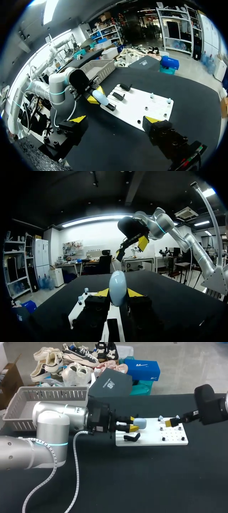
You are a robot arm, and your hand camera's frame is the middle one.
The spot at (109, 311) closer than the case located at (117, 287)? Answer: no
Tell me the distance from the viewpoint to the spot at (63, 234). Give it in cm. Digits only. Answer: 289.2
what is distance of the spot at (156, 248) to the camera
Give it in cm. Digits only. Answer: 315.6
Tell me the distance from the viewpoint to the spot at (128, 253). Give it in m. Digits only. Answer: 3.010
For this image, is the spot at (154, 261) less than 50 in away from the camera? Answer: no
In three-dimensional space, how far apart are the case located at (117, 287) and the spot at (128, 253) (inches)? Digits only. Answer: 116.8
